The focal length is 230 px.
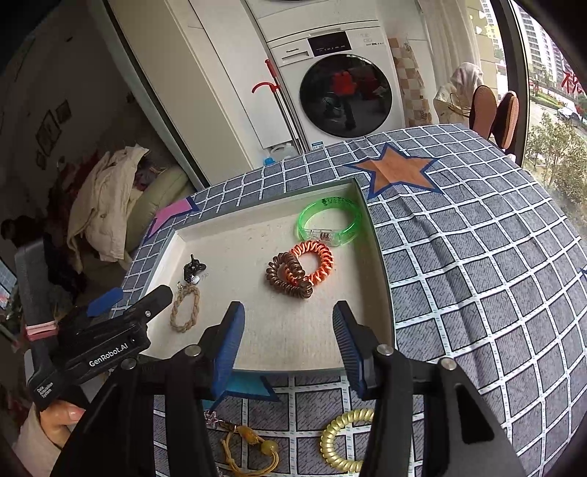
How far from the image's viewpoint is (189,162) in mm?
1026

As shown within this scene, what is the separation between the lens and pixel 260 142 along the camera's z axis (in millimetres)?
1248

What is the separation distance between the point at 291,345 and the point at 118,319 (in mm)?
145

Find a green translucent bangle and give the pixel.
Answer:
(330,220)

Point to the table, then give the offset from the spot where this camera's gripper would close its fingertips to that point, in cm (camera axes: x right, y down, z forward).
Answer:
(477, 257), offset (18.6, -3.0, 3.5)

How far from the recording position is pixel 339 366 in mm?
159

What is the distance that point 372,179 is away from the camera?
0.973 feet

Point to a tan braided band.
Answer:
[185, 306]

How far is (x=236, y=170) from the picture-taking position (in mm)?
1059

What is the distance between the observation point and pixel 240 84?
968mm

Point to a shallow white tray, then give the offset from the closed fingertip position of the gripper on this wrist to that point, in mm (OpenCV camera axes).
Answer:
(371, 235), offset (79, -51, 76)

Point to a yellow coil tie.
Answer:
(345,444)

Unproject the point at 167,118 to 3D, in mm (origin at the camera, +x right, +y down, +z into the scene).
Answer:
(-579, -639, 840)

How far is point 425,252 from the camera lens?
19.5 centimetres

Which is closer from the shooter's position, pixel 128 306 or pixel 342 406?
pixel 342 406

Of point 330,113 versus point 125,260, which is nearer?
point 125,260

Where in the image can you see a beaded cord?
[253,448]

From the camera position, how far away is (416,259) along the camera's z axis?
196 millimetres

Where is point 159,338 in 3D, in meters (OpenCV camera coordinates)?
(-0.163, 0.112, 0.240)

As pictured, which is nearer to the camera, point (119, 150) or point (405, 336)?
point (405, 336)

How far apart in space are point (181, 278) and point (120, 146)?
138.8cm

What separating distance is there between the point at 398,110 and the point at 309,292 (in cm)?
127.1

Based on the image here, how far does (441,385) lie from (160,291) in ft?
0.671
